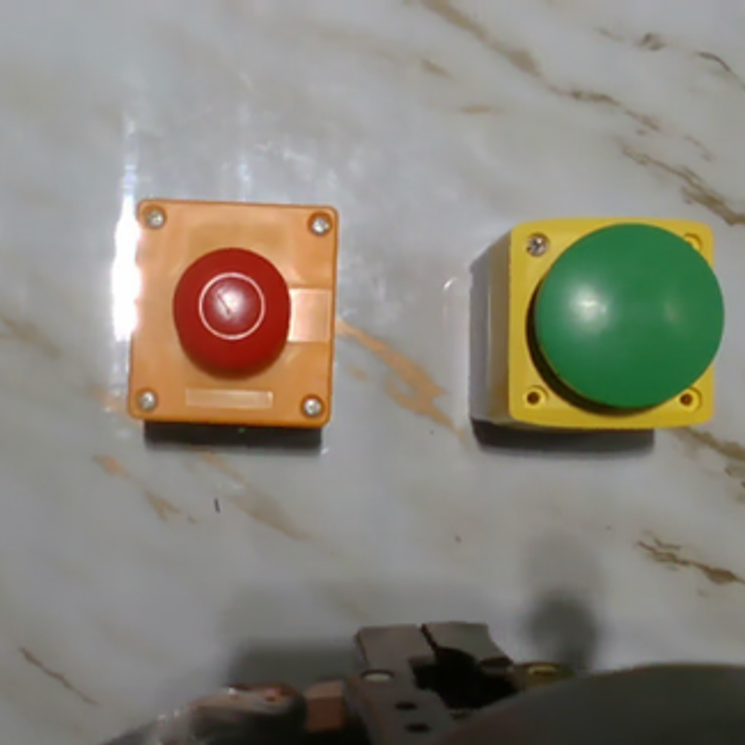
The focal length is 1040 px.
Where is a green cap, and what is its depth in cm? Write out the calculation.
Pixel: (629, 299)
Edges: (562, 383), (695, 250)
Size in pixels = sqrt((695 - 562)^2 + (383 - 250)^2) = 188 px
Physical size ≈ 6.1 cm
Depth = focal length * physical size / size in pixels = 1040 * 6.1 / 188 = 33.7 cm
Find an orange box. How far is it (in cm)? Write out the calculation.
Pixel: (237, 333)
Edges: (229, 422), (238, 204)
Size in pixels = sqrt((238 - 229)^2 + (422 - 204)^2) = 218 px
Physical size ≈ 7.7 cm
Depth = focal length * physical size / size in pixels = 1040 * 7.7 / 218 = 36.7 cm
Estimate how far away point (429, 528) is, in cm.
42.7
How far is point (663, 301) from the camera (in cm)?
34.1
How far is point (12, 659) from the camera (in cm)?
42.4
